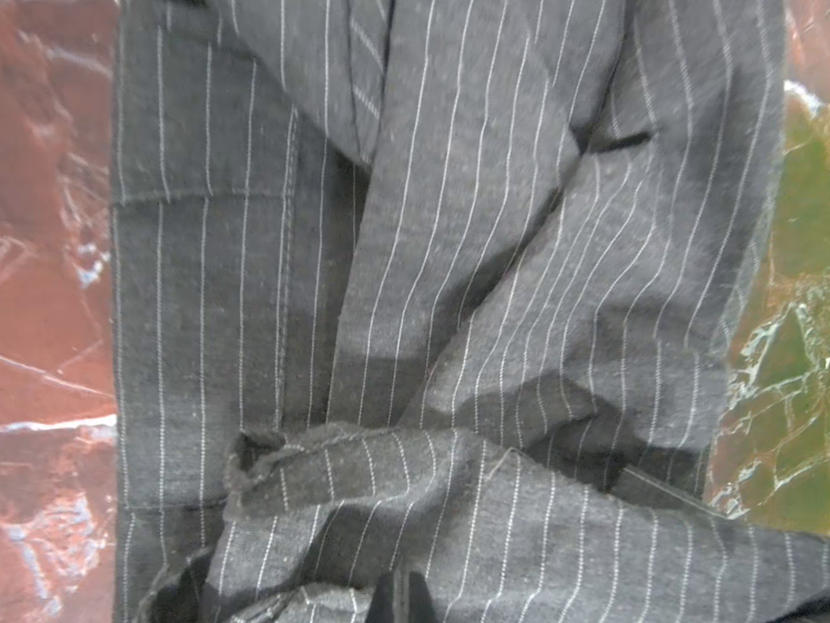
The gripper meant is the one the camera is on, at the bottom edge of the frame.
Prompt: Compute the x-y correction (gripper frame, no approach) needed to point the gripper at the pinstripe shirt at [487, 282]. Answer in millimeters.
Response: Right 32 mm and up 44 mm.

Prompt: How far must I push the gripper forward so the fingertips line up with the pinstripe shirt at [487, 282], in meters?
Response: ~0.084 m.

